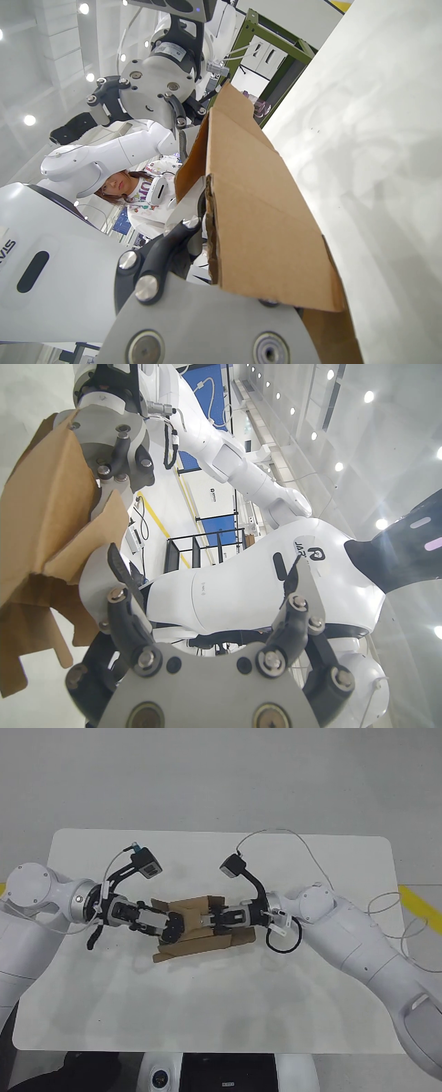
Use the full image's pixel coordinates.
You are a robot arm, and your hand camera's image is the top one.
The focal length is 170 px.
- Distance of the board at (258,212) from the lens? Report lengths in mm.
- That's 74 millimetres.
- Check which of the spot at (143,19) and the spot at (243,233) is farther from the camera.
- The more distant is the spot at (143,19).
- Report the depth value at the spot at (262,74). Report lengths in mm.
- Its depth is about 1338 millimetres.
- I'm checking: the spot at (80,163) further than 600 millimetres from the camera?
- no
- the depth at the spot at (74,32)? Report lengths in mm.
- That's 3434 millimetres.
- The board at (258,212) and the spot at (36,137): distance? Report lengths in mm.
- roughly 5564 millimetres
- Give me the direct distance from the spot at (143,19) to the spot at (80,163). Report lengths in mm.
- Just about 6748 millimetres.
